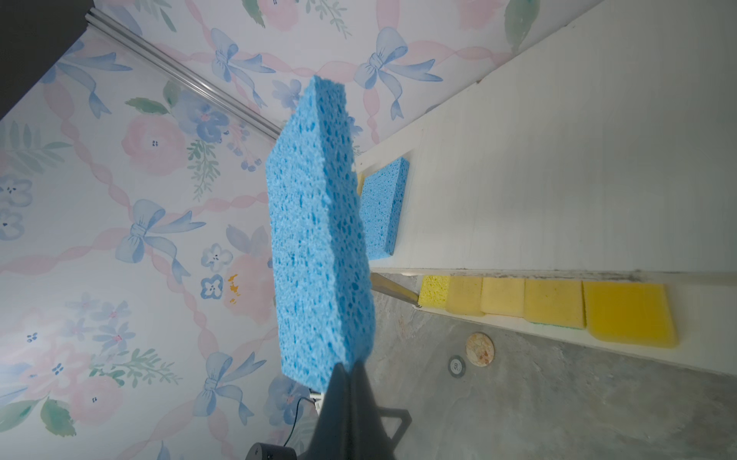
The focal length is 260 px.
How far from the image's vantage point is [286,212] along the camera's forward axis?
0.122 meters

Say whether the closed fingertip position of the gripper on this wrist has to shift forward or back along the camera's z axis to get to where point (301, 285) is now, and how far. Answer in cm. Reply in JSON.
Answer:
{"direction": "forward", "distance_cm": 1.8}

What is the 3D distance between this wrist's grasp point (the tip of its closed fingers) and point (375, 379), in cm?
69.3

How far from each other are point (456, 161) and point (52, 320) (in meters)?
0.784

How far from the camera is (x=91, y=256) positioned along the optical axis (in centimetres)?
55.8

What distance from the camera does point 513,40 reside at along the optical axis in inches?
17.02

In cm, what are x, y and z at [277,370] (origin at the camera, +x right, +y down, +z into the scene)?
(-20.7, 38.1, 74.7)

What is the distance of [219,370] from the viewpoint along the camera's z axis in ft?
2.194

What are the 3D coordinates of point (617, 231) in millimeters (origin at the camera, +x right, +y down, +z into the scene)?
(143, 1, 136)

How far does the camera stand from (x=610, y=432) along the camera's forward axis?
1.101ft

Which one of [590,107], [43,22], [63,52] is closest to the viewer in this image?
[590,107]

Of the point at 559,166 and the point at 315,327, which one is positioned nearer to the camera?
the point at 315,327

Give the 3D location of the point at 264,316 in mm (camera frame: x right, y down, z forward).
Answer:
(-244, 234, 745)

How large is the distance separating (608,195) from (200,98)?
89.3cm

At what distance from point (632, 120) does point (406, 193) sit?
0.608 feet

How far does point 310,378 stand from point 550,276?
0.505ft

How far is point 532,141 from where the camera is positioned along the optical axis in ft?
0.644

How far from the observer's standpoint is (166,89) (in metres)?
0.698

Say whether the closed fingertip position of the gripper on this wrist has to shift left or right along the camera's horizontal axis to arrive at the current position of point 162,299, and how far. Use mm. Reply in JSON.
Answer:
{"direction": "left", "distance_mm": 444}

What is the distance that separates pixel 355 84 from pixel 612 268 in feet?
1.949

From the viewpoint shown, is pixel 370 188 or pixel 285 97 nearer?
pixel 370 188

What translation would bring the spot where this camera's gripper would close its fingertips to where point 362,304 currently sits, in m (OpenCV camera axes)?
(0.006, -0.025, -0.001)

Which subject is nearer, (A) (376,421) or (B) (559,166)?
(A) (376,421)

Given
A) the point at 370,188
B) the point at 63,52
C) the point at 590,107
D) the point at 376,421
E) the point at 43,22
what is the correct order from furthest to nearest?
the point at 63,52 → the point at 43,22 → the point at 370,188 → the point at 590,107 → the point at 376,421

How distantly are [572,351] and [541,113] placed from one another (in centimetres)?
38.0

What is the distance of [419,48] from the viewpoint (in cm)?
49.1

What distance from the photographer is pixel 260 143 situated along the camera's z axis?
2.683 ft
